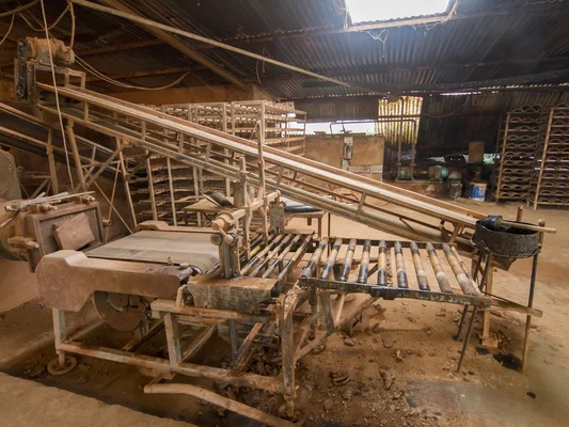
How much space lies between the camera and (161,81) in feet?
28.8

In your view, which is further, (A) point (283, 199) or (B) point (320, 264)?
(A) point (283, 199)

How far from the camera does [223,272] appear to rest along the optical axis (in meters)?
2.31

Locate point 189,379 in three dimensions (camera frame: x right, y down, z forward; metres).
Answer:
(-0.98, 1.72, 3.16)

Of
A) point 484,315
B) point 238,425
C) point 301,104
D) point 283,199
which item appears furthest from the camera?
point 301,104

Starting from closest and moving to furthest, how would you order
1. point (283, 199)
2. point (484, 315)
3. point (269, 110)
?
point (484, 315), point (283, 199), point (269, 110)

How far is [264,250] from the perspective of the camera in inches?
115

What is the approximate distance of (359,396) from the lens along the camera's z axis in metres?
2.90

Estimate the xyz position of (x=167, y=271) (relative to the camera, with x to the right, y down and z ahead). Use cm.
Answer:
(-95, 47, 246)

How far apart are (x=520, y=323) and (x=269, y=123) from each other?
612 centimetres

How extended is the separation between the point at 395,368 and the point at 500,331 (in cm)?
159

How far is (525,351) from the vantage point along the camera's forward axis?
3.19m

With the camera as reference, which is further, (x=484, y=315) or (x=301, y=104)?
(x=301, y=104)

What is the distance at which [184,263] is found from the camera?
2.67 metres

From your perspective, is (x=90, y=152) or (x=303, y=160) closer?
(x=303, y=160)

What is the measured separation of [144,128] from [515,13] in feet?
20.3

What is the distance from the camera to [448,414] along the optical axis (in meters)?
2.67

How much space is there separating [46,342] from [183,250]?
7.63ft

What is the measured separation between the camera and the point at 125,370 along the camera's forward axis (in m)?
3.30

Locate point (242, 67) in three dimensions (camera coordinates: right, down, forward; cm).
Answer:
(-107, -375, 785)

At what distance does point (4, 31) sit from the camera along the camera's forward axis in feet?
19.1

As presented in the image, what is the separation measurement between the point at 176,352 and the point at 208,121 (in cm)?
453

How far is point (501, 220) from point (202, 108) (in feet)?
16.7
